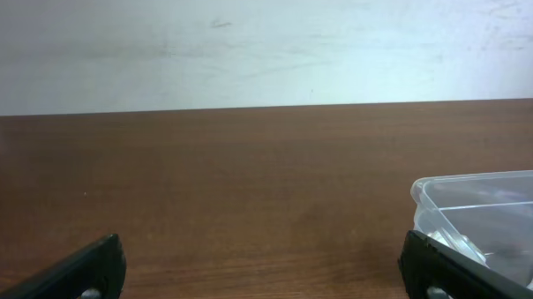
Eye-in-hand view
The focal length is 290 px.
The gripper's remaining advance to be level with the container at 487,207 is 13.8cm.
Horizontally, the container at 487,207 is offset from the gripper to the right.
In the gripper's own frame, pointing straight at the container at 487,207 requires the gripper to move down.
